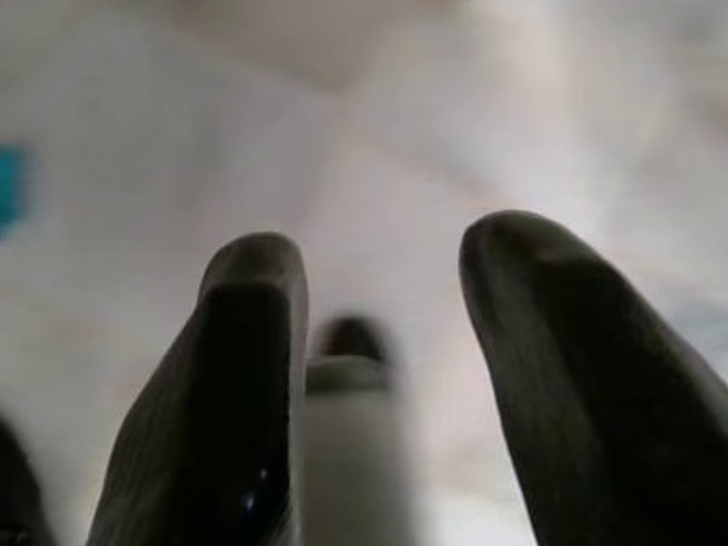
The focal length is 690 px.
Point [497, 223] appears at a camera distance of 10 cm.
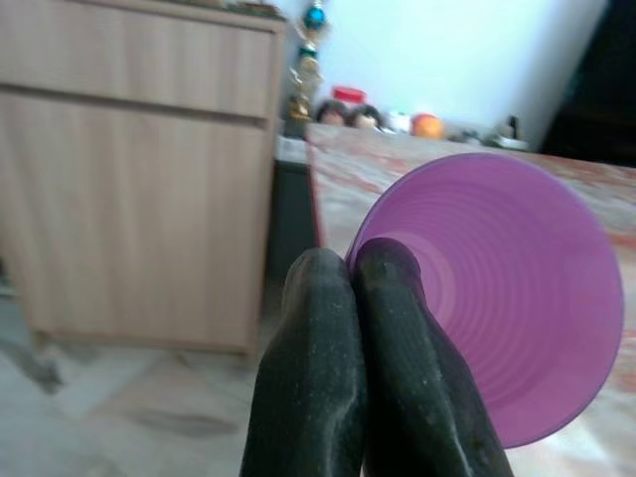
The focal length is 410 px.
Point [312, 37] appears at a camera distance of 121 cm.
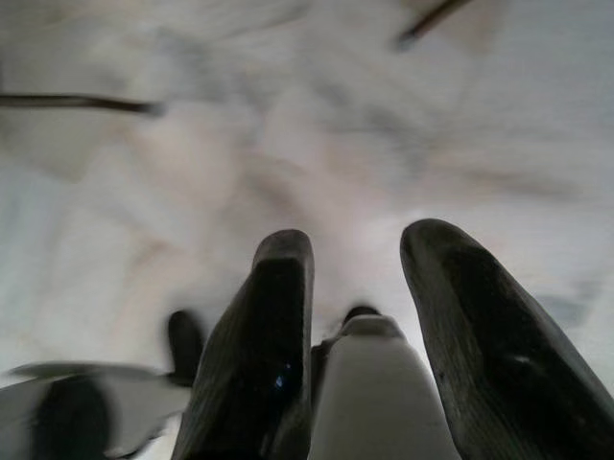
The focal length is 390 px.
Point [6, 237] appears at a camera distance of 73 cm.
